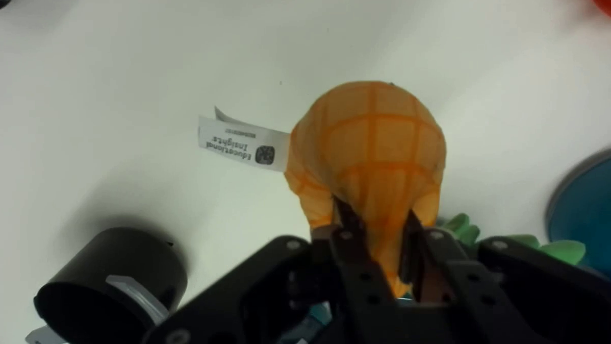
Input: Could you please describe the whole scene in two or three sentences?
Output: A black gripper reaches in from the bottom of the view, over or around an orange soft toy with a criss-cross pattern, a white label and what look like green leaves. The toy is above a pale, plain surface. A black cylindrical object is at the lower left, a blue rounded object is at the right edge, and a bit of something red shows in the top right corner.
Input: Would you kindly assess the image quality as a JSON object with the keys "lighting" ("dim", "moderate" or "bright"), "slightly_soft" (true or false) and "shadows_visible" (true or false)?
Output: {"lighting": "moderate", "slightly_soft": true, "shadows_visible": true}
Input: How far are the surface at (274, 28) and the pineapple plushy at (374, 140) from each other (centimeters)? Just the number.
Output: 18.0
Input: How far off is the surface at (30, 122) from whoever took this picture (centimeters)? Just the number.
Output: 35.4
